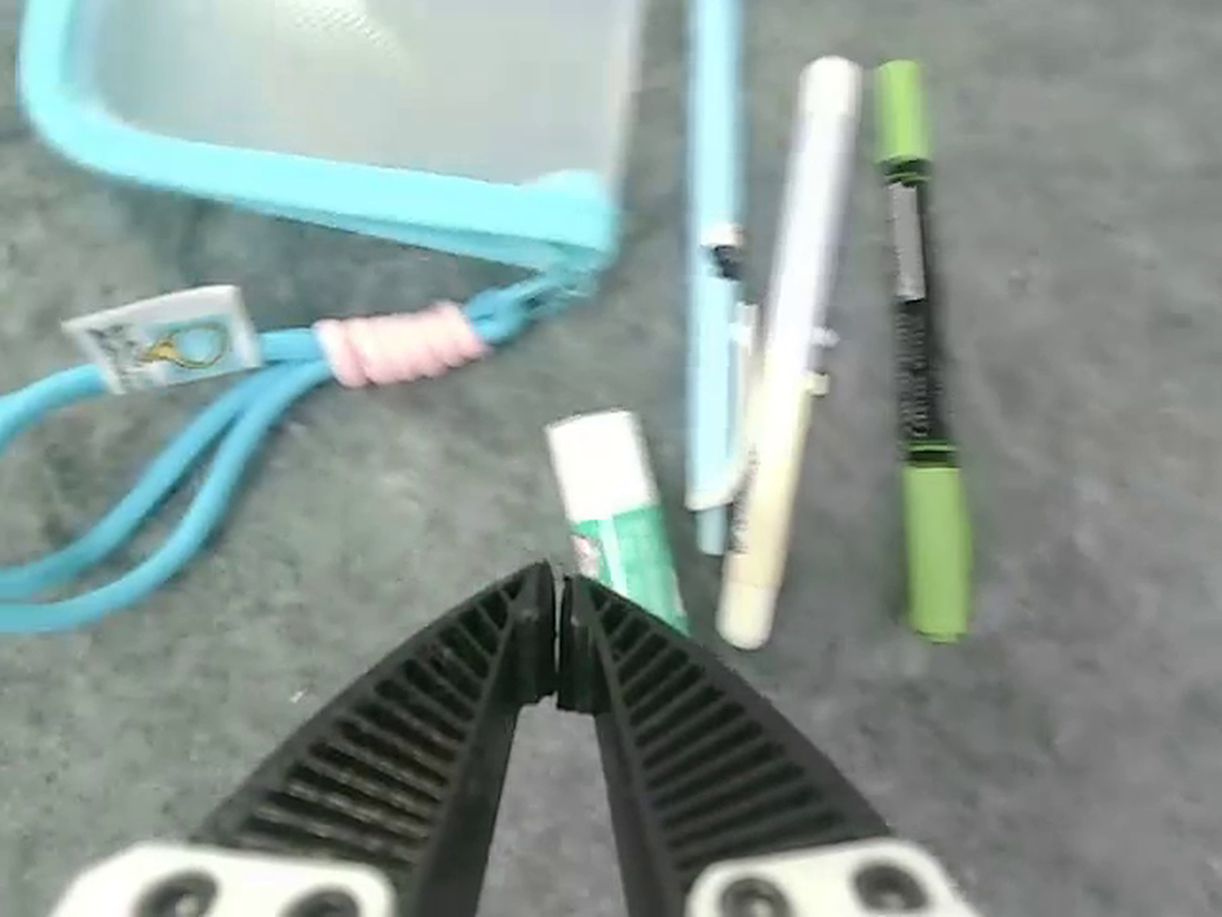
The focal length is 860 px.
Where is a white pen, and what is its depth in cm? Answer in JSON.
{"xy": [787, 344], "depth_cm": 20.3}
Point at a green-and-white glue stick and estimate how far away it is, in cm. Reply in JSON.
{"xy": [621, 514], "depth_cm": 18.8}
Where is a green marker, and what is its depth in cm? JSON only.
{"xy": [913, 344], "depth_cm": 20.9}
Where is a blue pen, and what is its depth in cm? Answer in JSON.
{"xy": [715, 251], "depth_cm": 20.5}
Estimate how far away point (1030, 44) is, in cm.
22.1
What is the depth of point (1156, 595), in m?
0.21
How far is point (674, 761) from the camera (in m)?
0.09
